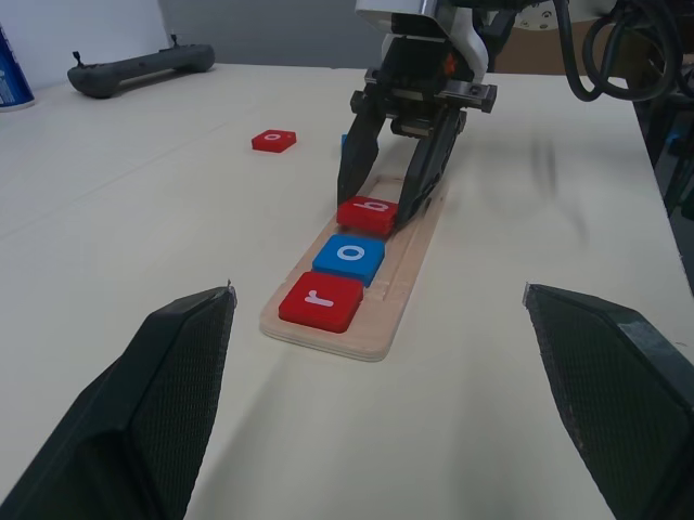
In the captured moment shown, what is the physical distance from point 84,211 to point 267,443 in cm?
26.5

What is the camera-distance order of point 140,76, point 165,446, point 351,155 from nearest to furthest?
point 165,446 < point 351,155 < point 140,76

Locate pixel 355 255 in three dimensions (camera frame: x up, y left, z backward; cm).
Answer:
(0.2, -0.4, -25.1)

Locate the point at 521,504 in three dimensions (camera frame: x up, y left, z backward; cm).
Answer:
(-8.2, -5.7, -14.2)

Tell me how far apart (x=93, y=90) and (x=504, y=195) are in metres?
0.625

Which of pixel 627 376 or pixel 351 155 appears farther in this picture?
pixel 351 155

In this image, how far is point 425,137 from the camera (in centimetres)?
29.5

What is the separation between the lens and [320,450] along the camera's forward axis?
0.162m

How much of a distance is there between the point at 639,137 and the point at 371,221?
316mm

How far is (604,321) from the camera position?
0.075 metres

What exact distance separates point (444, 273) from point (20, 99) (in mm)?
706

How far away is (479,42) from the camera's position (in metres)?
0.264

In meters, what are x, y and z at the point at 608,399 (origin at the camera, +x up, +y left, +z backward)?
(-0.024, -0.044, -0.073)

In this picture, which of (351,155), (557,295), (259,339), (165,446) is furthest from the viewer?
(351,155)

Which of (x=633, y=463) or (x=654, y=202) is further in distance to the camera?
(x=654, y=202)

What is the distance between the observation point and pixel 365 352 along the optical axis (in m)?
0.200

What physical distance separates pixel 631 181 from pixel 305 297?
0.285 metres

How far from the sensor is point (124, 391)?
0.200 feet

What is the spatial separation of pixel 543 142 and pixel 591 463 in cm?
39.1

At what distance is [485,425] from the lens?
0.168m

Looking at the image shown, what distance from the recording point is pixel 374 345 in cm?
20.2

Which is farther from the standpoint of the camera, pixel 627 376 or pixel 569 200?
pixel 569 200

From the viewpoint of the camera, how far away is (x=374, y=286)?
23.7 centimetres
